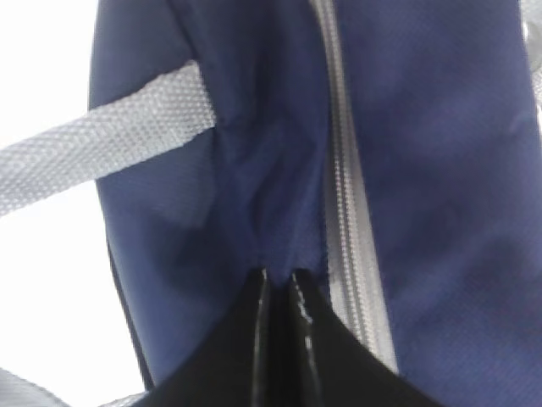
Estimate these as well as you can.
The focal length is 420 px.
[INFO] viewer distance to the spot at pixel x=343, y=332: 0.084 m
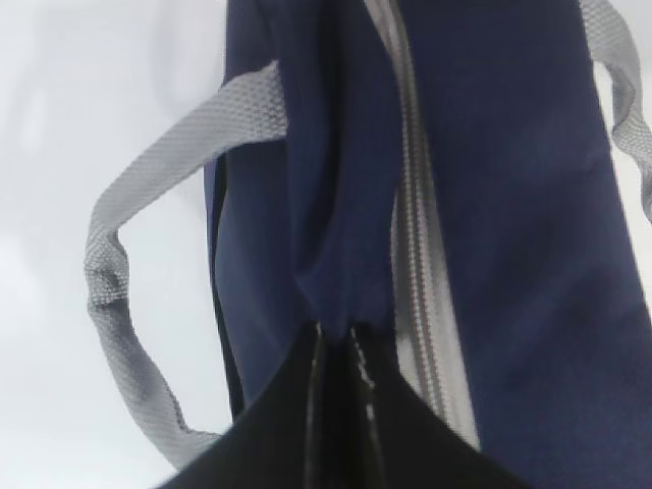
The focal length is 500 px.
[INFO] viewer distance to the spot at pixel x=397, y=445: 0.070 m
